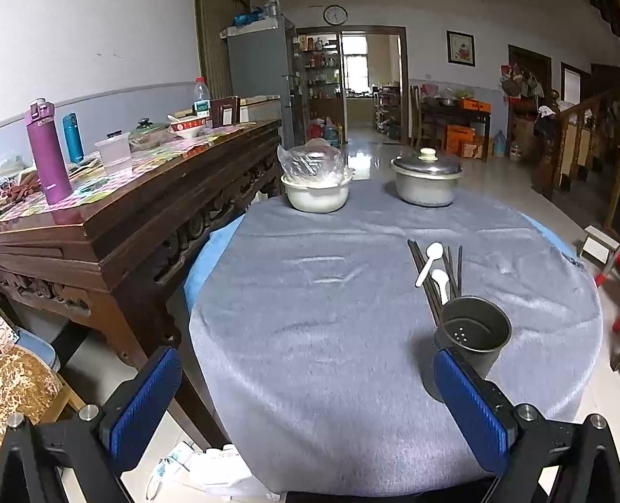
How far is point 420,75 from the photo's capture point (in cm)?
391.1

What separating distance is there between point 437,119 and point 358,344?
4.483 meters

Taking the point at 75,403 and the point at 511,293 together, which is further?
the point at 75,403

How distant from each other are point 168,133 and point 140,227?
0.592 m

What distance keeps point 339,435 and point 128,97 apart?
6.525 feet

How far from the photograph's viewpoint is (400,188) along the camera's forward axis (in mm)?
777

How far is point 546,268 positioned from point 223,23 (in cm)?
352.3

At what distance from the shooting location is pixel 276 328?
0.411 m

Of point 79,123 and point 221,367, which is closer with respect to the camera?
point 221,367

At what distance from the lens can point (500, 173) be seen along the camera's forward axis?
3.162 meters

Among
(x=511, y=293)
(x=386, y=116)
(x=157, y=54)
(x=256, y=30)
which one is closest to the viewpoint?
(x=511, y=293)

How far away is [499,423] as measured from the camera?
2.37 inches

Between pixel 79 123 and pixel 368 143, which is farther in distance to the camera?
pixel 368 143

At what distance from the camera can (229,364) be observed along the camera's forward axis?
359 mm

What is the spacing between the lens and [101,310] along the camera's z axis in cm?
39.0

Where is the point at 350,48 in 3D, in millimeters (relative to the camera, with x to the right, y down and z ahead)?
(668, -3337, 4033)

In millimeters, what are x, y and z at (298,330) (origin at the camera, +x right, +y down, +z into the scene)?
(-16, 110, 407)

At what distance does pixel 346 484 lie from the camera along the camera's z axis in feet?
0.762

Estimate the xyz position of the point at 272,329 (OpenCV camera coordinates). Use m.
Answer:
(-0.053, 0.111, 0.410)

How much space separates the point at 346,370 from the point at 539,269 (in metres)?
0.456

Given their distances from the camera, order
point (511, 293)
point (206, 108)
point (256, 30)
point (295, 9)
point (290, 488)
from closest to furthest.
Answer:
point (290, 488)
point (511, 293)
point (206, 108)
point (256, 30)
point (295, 9)

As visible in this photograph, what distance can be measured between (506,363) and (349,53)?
201.13 inches

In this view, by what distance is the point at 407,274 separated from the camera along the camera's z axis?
1.650ft
